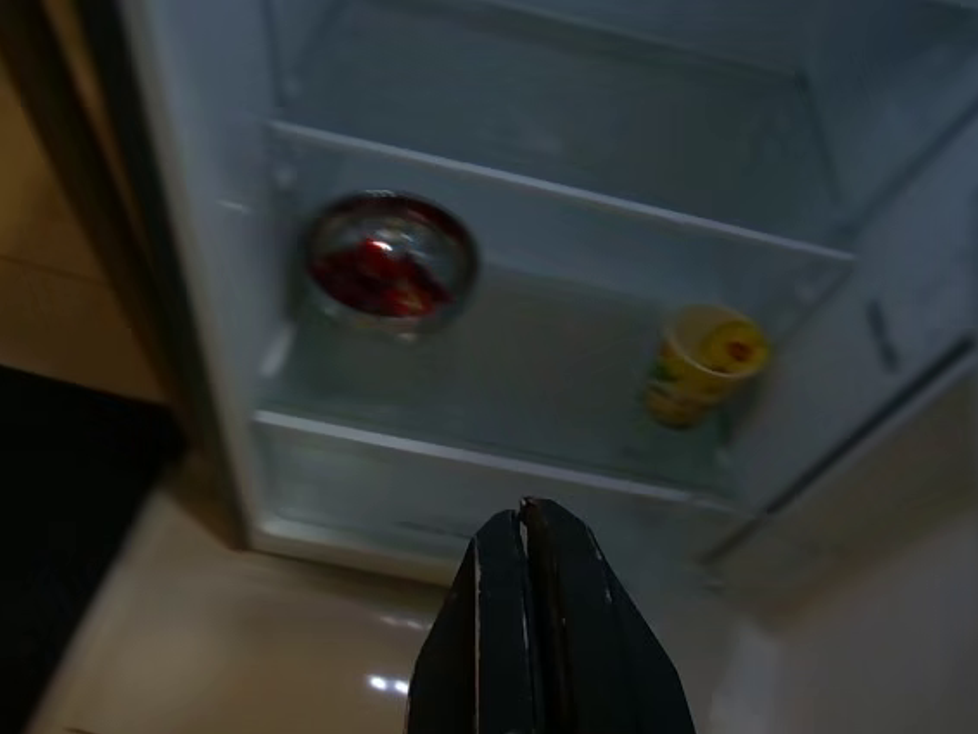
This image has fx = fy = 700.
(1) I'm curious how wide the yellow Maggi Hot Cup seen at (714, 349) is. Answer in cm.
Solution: 7.8 cm
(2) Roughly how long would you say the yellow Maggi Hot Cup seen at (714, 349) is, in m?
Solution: 0.110 m
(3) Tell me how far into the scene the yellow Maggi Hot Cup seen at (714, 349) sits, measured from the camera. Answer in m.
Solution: 0.597 m
